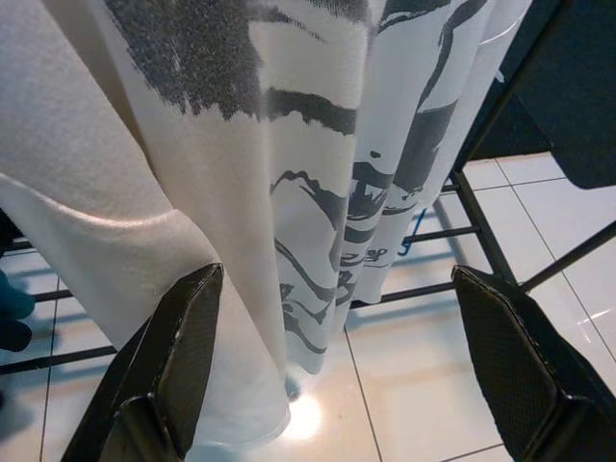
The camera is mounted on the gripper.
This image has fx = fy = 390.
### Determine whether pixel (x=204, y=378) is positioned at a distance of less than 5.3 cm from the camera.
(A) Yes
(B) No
B

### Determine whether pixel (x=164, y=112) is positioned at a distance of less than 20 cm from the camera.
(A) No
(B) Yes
B

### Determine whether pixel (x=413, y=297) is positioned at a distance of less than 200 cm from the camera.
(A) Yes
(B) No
A

